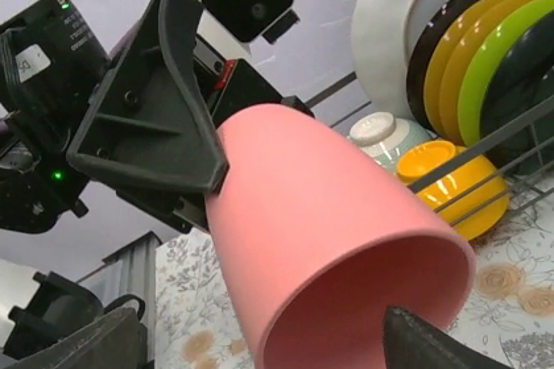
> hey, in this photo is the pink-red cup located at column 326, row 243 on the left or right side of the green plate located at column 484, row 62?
left
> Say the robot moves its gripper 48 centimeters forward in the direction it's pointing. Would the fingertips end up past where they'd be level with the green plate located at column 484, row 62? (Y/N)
Y
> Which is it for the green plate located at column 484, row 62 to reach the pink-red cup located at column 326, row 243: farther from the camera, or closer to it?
closer
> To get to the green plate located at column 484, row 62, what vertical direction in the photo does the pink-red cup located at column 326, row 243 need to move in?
up
